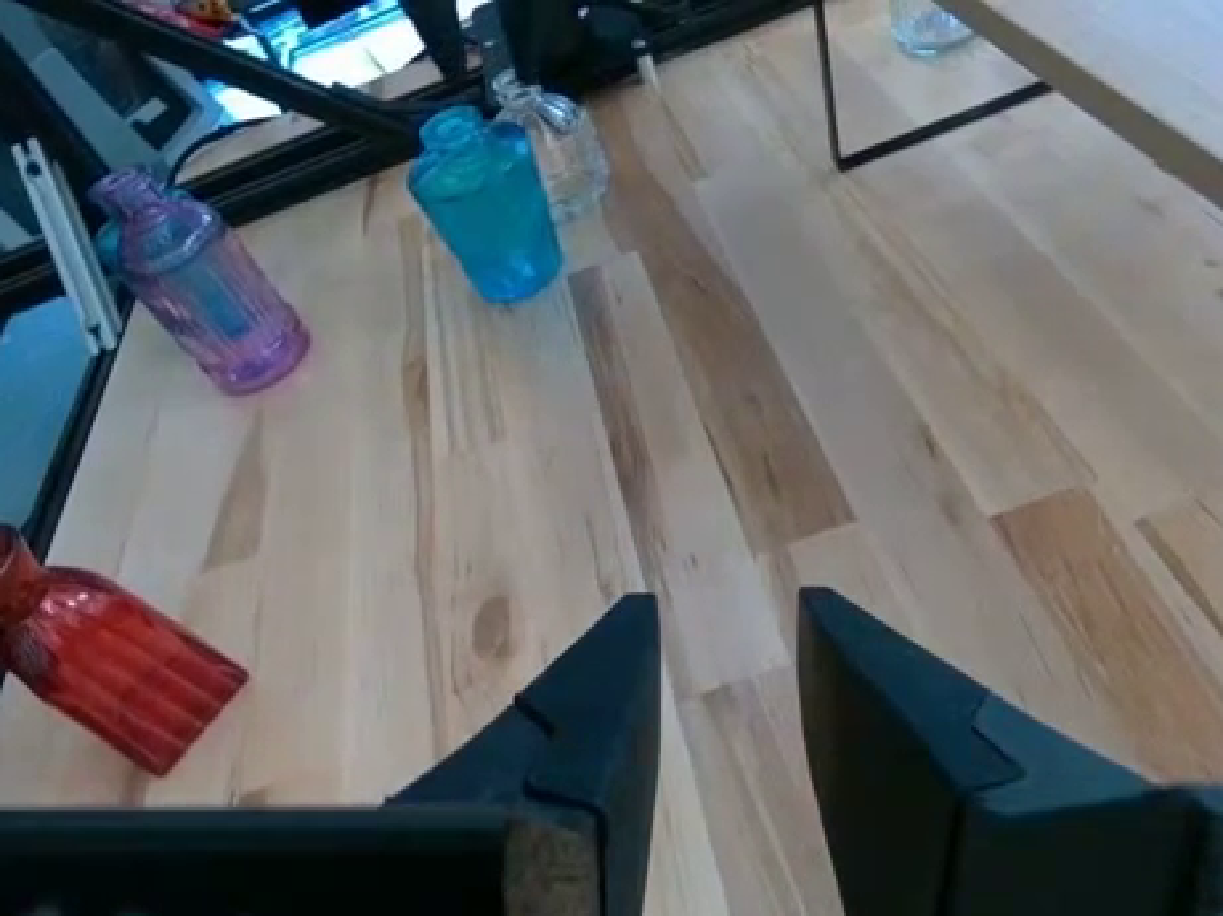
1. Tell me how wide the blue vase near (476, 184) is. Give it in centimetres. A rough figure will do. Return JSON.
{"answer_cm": 6}
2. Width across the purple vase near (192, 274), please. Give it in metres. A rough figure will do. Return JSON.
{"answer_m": 0.06}
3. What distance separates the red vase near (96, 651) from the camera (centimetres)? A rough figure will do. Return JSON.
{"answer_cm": 32}
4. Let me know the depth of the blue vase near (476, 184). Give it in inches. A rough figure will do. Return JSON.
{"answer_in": 18}
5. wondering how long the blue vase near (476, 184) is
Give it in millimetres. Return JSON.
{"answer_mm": 105}
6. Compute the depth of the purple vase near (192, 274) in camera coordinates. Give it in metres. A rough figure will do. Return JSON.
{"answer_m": 0.47}
